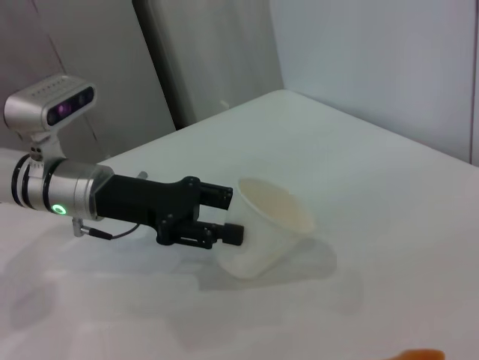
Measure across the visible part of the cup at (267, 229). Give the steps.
Physical span ≈ 10.1 cm
Edge pixels: (251, 278), (282, 188)
Apparent span = √((282 - 251)² + (278 - 188)²) = 95 px
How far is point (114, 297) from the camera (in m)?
0.483
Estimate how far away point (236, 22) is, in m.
1.021
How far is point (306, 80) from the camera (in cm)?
83.1
